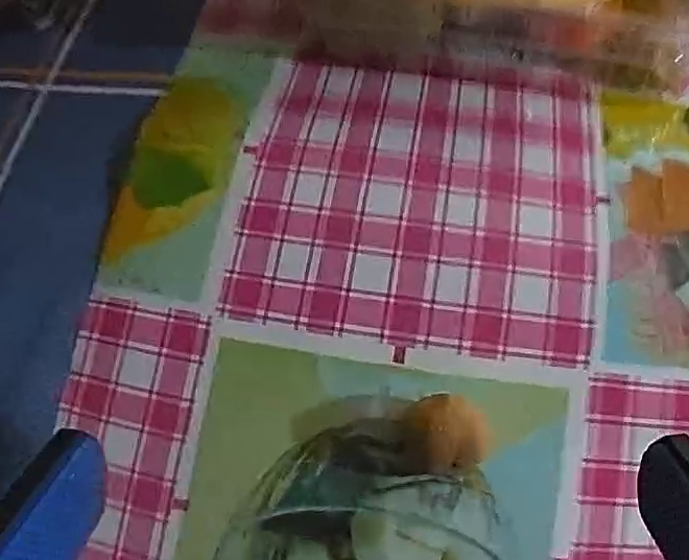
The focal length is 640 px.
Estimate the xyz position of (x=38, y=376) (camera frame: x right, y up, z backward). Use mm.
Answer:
(-106, -34, -204)

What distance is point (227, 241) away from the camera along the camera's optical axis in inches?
8.53

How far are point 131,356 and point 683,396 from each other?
7.21 inches

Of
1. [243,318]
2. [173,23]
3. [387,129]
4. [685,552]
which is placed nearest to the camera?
[685,552]

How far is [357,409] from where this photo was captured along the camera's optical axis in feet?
0.639

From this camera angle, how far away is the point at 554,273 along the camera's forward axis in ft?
0.672

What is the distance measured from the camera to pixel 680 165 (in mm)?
218

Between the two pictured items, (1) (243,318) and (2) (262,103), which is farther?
(2) (262,103)

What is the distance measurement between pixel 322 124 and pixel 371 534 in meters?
0.143

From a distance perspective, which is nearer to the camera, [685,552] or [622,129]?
[685,552]

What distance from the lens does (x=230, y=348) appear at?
0.668 feet

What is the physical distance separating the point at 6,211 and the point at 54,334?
6.0cm

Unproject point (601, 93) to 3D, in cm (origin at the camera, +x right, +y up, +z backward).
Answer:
(10.2, 7.3, -23.3)

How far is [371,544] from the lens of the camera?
0.179 metres

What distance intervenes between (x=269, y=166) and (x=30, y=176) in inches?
3.97

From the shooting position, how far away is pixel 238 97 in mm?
241

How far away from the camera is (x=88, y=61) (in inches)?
10.10
